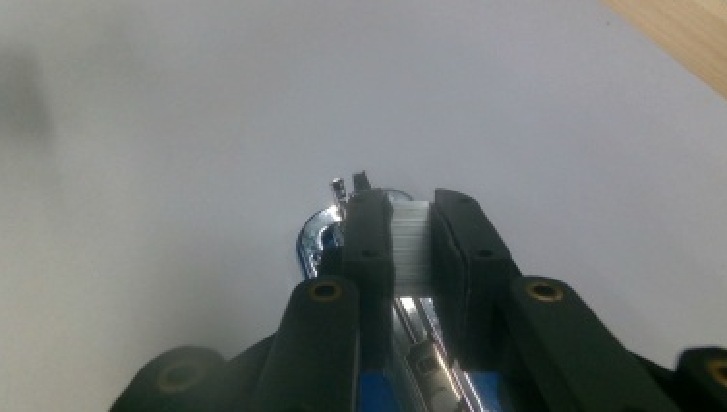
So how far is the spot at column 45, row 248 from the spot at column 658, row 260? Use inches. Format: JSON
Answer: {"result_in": 10.9}
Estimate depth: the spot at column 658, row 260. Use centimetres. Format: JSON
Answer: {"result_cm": 17.6}
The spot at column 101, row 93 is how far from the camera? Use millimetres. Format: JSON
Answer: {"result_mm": 250}
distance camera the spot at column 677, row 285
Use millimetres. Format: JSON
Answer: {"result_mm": 170}
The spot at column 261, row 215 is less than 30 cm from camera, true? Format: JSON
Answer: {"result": true}
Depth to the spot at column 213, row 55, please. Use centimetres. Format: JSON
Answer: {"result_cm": 25.9}
